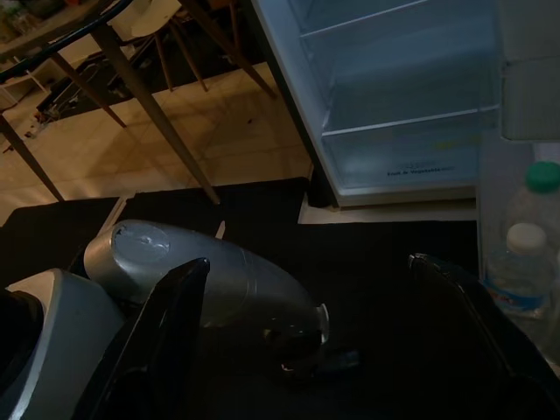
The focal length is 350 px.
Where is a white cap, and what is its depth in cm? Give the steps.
Pixel: (526, 236)
Opposite edges: (526, 223), (526, 255)
Size in the image = 255 - 223 = 32 px
Physical size: about 3.0 cm
Depth = focal length * physical size / size in the image = 350 * 3.0 / 32 = 32.8 cm
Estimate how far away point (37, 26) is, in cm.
103.3
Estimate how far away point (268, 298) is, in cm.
43.9
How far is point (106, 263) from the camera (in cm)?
29.0
